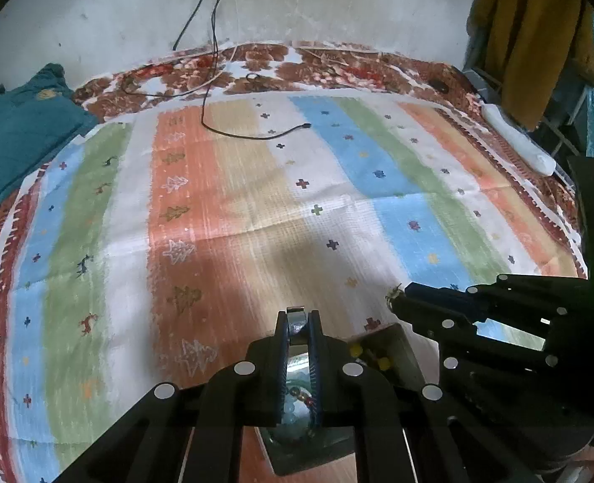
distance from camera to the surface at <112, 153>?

0.396 m.

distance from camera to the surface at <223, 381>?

0.067 m.

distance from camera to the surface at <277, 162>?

0.411 m.

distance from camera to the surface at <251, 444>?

0.177 m.

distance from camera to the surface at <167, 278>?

0.269 m.

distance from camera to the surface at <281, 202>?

0.357 m.

